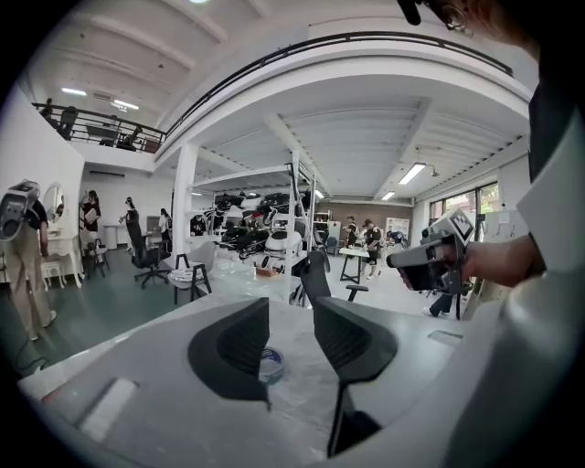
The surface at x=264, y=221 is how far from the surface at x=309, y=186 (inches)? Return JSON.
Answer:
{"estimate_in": 32.1}
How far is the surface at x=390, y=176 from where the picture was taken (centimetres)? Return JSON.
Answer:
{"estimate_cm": 298.2}
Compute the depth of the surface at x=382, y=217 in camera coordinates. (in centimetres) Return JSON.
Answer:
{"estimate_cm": 468.5}
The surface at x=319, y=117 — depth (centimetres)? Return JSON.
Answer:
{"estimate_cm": 168.4}
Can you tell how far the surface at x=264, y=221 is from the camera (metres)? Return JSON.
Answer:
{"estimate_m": 1.213}
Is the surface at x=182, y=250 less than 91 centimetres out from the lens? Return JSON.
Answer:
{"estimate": false}
